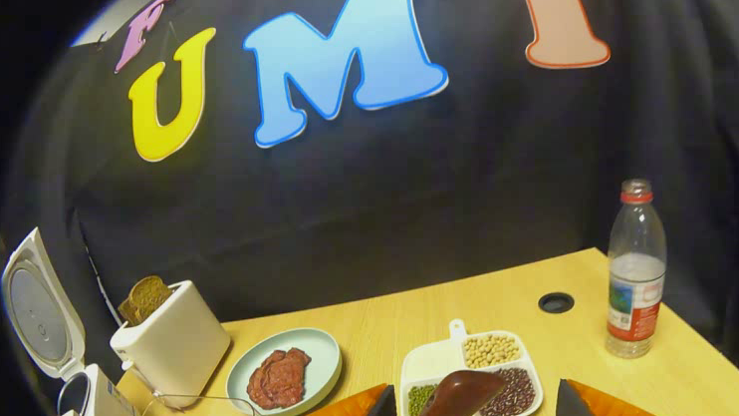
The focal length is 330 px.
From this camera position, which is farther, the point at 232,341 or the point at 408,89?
the point at 232,341

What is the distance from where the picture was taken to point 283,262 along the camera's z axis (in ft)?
1.868

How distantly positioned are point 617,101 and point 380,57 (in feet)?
1.217

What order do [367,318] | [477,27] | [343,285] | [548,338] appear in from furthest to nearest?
1. [343,285]
2. [367,318]
3. [477,27]
4. [548,338]

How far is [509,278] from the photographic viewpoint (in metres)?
0.455

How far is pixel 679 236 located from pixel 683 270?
0.079m

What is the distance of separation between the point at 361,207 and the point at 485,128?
231 mm

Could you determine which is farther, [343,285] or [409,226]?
[343,285]

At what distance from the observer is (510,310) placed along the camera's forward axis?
381 millimetres

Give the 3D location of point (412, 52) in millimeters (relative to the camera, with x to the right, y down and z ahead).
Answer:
(44, -264, 427)

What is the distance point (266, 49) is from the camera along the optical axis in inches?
19.47

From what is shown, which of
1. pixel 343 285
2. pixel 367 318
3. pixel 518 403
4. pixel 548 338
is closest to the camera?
pixel 518 403

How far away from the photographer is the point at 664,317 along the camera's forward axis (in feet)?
0.781

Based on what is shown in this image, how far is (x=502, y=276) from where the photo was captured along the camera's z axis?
46.8cm

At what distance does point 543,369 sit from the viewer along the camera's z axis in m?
0.262

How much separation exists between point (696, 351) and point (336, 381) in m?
0.445

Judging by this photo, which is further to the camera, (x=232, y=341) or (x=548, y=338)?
(x=232, y=341)

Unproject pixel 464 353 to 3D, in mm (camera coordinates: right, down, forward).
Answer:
(104, 195, 329)

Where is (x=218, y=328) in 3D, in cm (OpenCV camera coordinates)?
(-31.3, 23.7, 53.5)

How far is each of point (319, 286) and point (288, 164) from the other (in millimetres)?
248

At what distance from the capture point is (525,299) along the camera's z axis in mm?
390

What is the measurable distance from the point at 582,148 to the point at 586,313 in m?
0.282

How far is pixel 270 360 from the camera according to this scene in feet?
1.411
